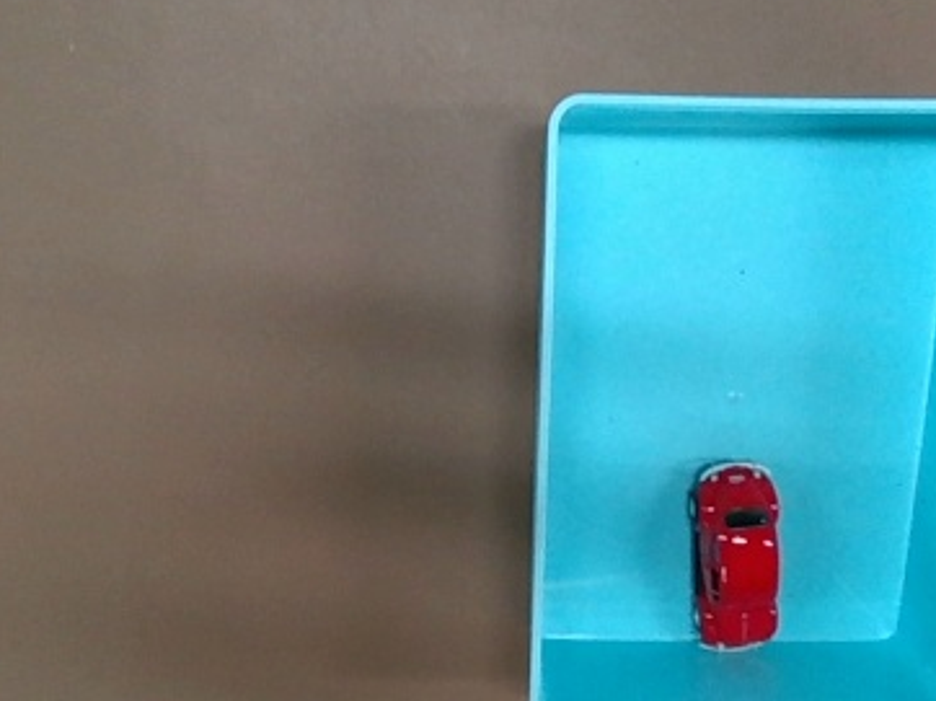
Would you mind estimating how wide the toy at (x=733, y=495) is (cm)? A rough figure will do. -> 5cm.
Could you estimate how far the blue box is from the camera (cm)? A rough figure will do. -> 55cm.
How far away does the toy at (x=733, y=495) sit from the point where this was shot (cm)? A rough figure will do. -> 55cm.
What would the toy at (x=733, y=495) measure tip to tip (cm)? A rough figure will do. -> 10cm.
